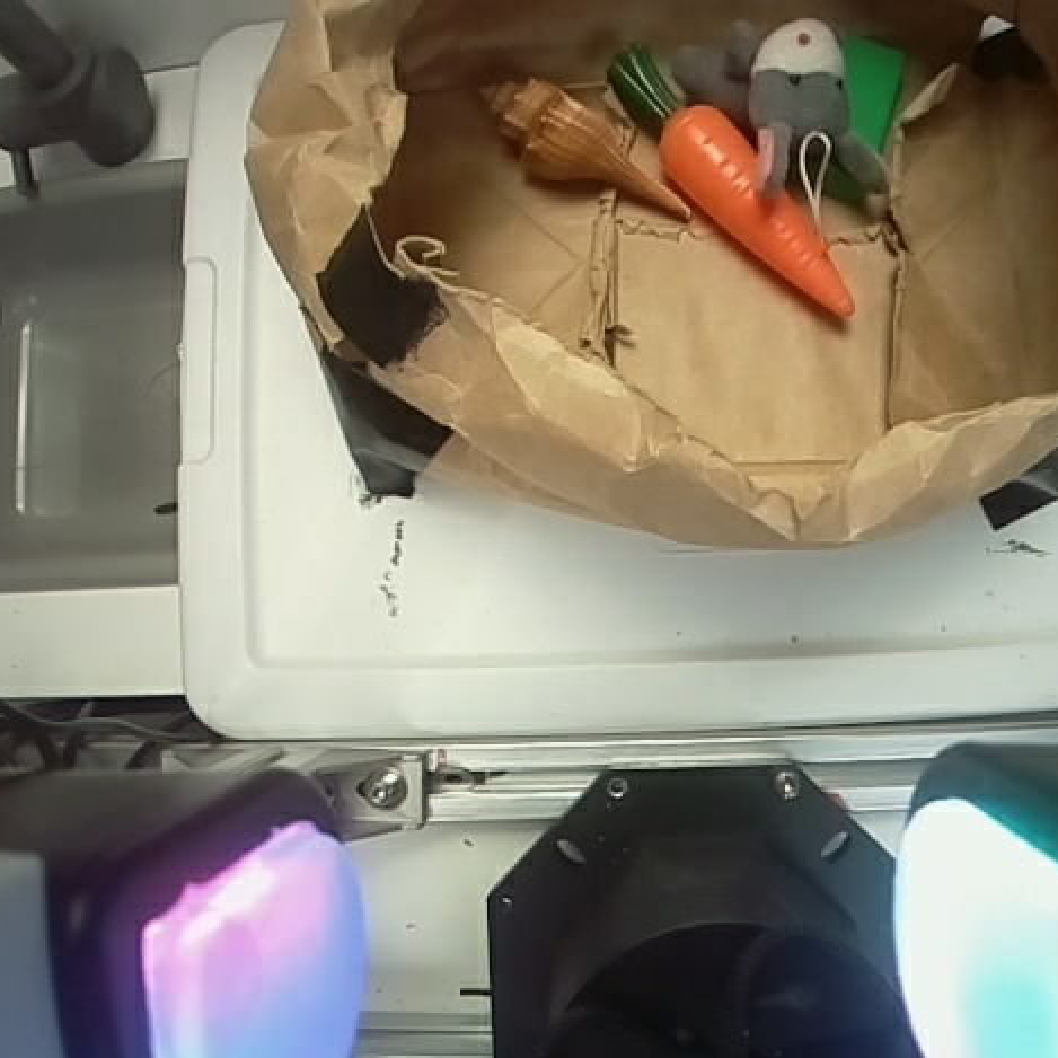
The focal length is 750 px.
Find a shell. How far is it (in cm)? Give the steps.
Position in the image: (574, 136)
Endpoints: (486, 103), (684, 202)
Span in pixels = √((684 − 486)² + (202 − 103)²) = 221 px
Real span ≈ 8.2 cm
Distance from the camera = focal length × real span ÷ span in pixels = 750 × 8.2 ÷ 221 = 27.8 cm
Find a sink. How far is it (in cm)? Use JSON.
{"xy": [43, 429], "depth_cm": 37.0}
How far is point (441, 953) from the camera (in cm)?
30.0
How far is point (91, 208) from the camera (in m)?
0.327
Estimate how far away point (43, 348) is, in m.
0.371
